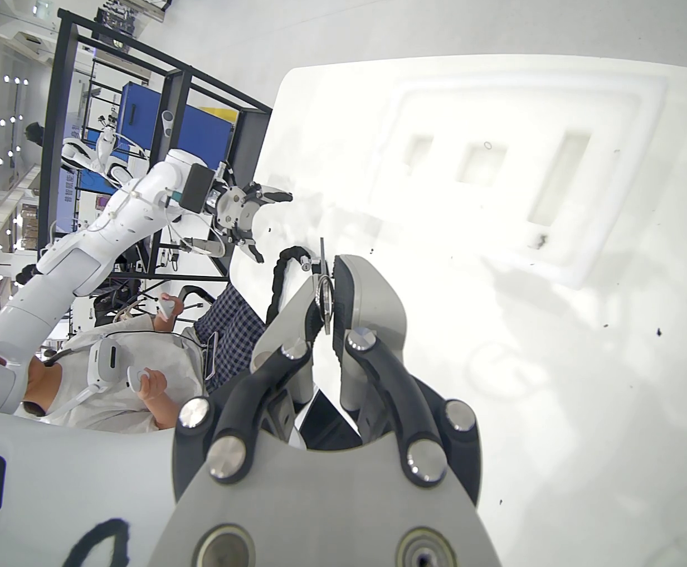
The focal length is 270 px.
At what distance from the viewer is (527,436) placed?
12.02 inches

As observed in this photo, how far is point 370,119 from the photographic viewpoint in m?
0.455

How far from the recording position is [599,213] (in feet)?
0.786

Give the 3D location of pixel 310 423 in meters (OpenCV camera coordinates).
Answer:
(-0.124, 0.497, 0.948)

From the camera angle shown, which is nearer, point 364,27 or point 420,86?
point 420,86

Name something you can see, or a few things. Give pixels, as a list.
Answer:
- key [322,270]

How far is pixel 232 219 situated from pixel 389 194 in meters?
0.271

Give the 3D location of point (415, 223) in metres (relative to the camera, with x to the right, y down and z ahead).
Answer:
(0.097, -0.082, 0.367)

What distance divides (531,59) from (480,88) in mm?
61

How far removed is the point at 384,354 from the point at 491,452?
1.180 feet

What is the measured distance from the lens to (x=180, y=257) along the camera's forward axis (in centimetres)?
272.8

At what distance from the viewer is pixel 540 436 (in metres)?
0.296

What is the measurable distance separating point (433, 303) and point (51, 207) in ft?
3.625

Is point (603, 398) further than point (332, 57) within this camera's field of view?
No

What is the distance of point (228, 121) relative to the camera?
1936 millimetres

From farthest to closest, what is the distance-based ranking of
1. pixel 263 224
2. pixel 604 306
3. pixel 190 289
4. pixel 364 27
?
pixel 364 27 > pixel 190 289 > pixel 263 224 > pixel 604 306

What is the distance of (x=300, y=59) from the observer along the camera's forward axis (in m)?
1.472

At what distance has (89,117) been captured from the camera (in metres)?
2.351
